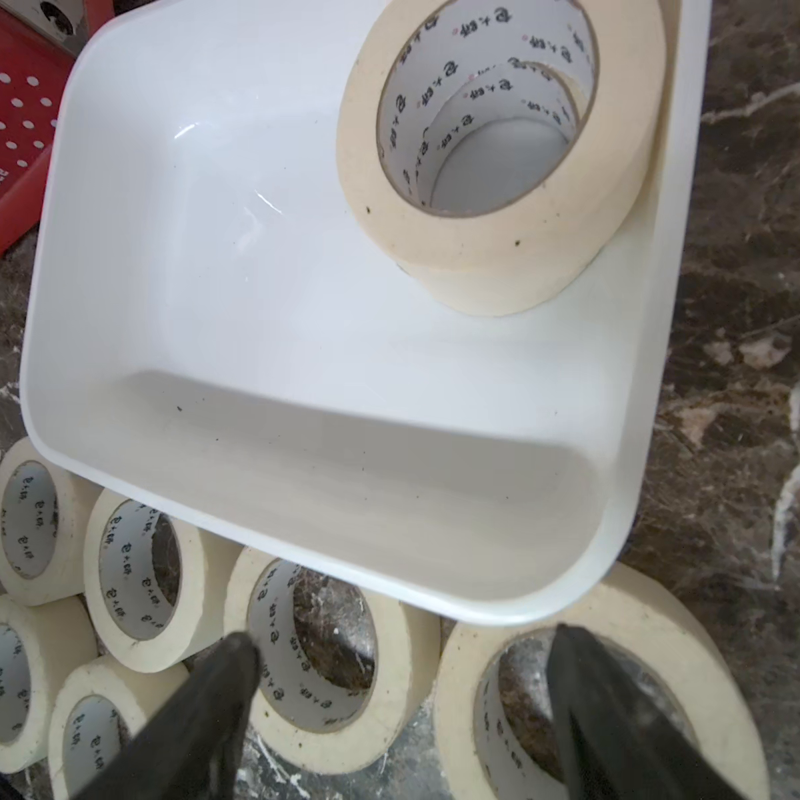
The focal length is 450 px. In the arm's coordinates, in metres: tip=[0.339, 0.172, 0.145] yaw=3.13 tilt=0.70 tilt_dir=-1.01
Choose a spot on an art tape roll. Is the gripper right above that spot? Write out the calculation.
Art tape roll: pixel (325, 726)
Where the gripper would land: (492, 572)
Error right in the image ≈ -0.093 m
Error up in the image ≈ -0.085 m
Image right, in the arm's axes = (cos(yaw), sin(yaw)) = (cos(3.13), sin(3.13)) = (-1.000, 0.012)
Image up, in the arm's axes = (-sin(yaw), cos(yaw)) = (-0.012, -1.000)
Move = error right × image right + error up × image up = -0.093 × (-1.000, 0.012) + (-0.085) × (-0.012, -1.000) = (0.094, 0.084) m
New position = tip + move = (0.339, 0.172) + (0.094, 0.084) = (0.433, 0.256) m
Distance to move = √(0.094² + 0.084²) = 0.126 m
Lined up (within 0.02 m)? 0.126 ≥ 0.02, so no
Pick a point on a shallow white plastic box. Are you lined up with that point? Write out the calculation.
Shallow white plastic box: pixel (250, 379)
Where the gripper would land: (492, 572)
Error right in the image ≈ -0.173 m
Error up in the image ≈ 0.083 m
Image right, in the arm's axes = (cos(yaw), sin(yaw)) = (cos(3.13), sin(3.13)) = (-1.000, 0.012)
Image up, in the arm's axes = (-sin(yaw), cos(yaw)) = (-0.012, -1.000)
Move = error right × image right + error up × image up = -0.173 × (-1.000, 0.012) + 0.083 × (-0.012, -1.000) = (0.172, -0.085) m
New position = tip + move = (0.339, 0.172) + (0.172, -0.085) = (0.511, 0.087) m
Distance to move = √(0.172² + (-0.085)²) = 0.192 m
Lined up (within 0.02 m)? 0.192 ≥ 0.02, so no
